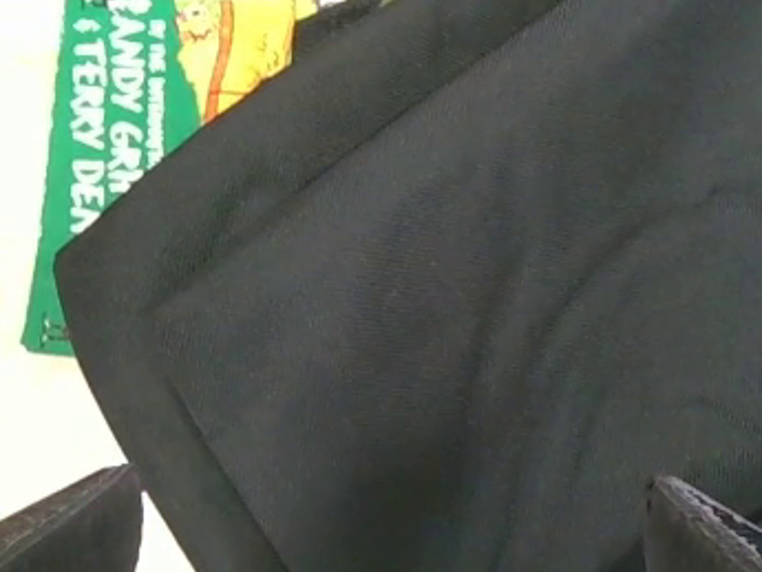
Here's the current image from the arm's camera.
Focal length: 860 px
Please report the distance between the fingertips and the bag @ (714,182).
Approximately 5.7 inches.

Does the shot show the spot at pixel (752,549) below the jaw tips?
Yes.

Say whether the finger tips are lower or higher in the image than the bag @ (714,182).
Lower.

